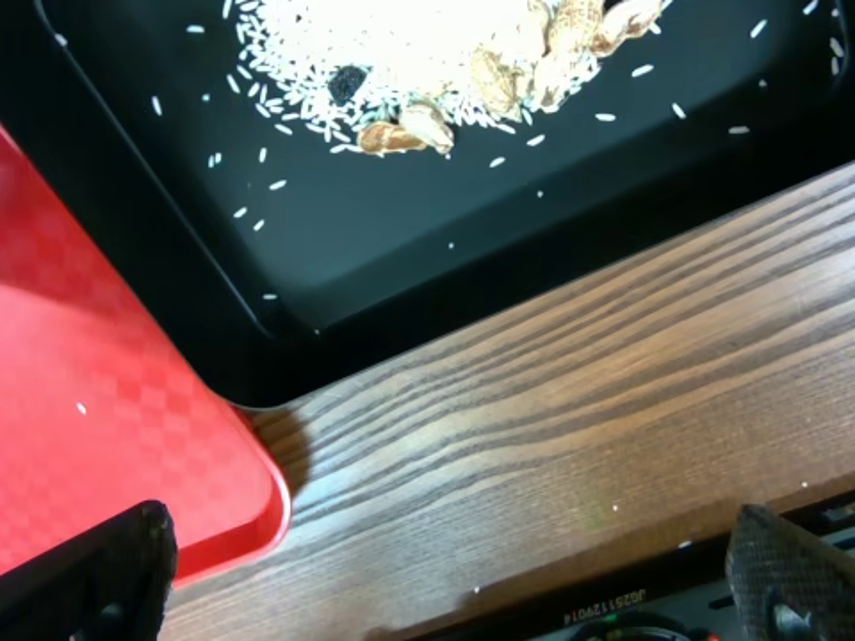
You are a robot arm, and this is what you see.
The approach-axis offset between the TCP and the black tray at [410, 241] is 15.4cm.
The left-right offset of the black tray at [410, 241] with respect to the end effector is 1.7cm to the left.
The red tray at [82, 428] is located 27.3cm from the end effector's fingertips.
